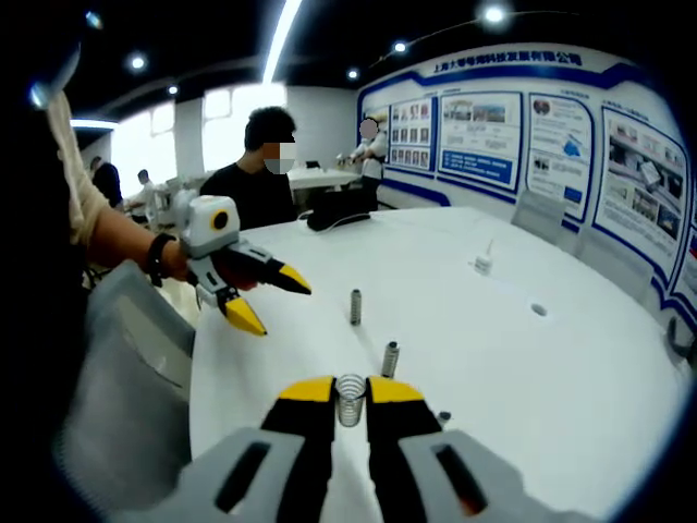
the spot at pixel (393, 190) camera range = 12.2 ft.
far object the spot at pixel (429, 193) vs the spot at pixel (484, 140) = The spot at pixel (429, 193).
the spot at pixel (469, 305) depth (from camera) = 1.2 ft.
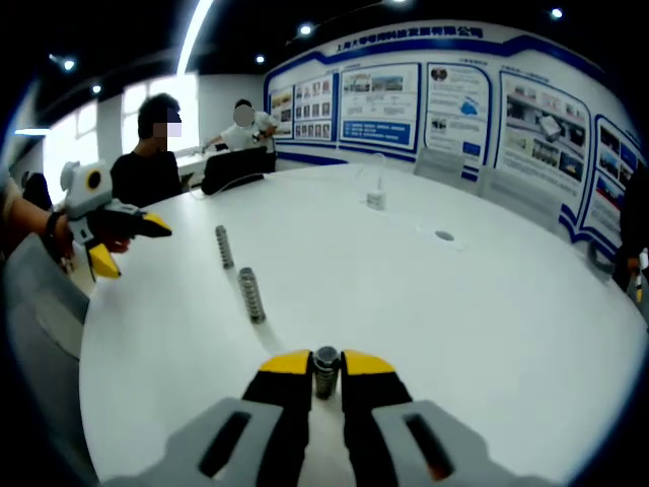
the spot at pixel (338, 135) camera range = 8.7 ft.
far object the spot at pixel (447, 246) vs the spot at pixel (238, 87) = The spot at pixel (238, 87).
the spot at pixel (449, 117) depth (from camera) = 4.8 ft.
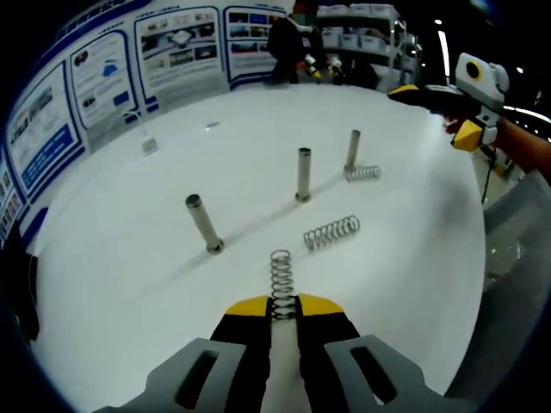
the spot at pixel (192, 334) camera range = 0.3 ft.
far object the spot at pixel (214, 195) vs the spot at pixel (236, 274) = The spot at pixel (214, 195).
the spot at pixel (164, 136) depth (from camera) = 1.3 ft.
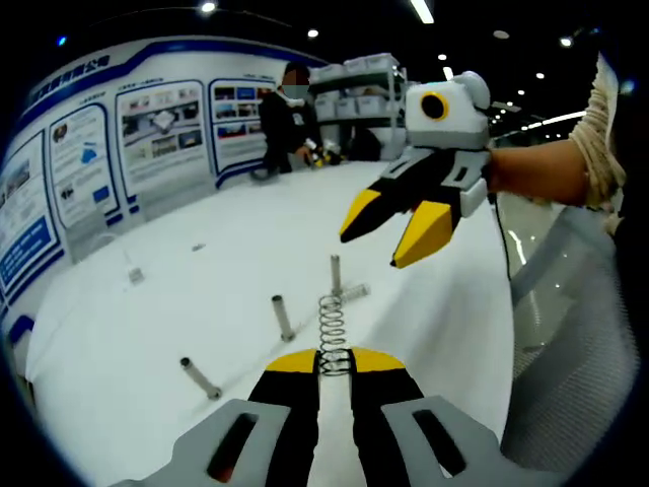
the spot at pixel (448, 258) camera range = 1.1 ft.
far object the spot at pixel (216, 82) vs the spot at pixel (345, 136) = The spot at pixel (345, 136).
the spot at pixel (491, 231) depth (from camera) = 1.4 ft.
